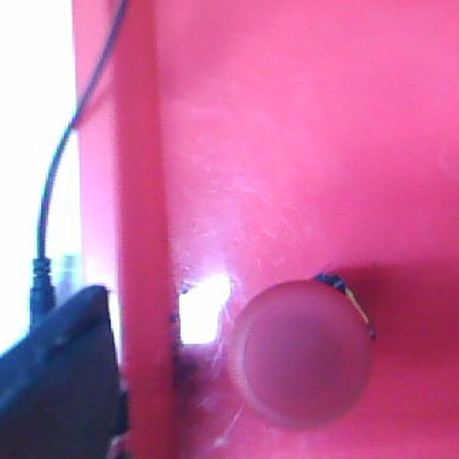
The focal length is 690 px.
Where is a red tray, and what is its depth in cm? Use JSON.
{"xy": [455, 100], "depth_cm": 27.1}
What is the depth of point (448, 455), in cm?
25.0
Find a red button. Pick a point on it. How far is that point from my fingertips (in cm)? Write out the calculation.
Where the fingertips would meet: pixel (319, 331), depth ≈ 11.7 cm
Red button: pixel (300, 351), depth ≈ 18.3 cm
Ahead = object depth − fingertip depth = 18.3 − 11.7 = 6.6 cm
Right of the fingertips ≈ -0.5 cm
Down from the fingertips ≈ 2.3 cm
Total distance = √(ahead² + right² + down²) = √(6.6² + (-0.5)² + 2.3²) = 7.0 cm
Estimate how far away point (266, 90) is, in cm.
27.3
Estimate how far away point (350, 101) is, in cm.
27.2
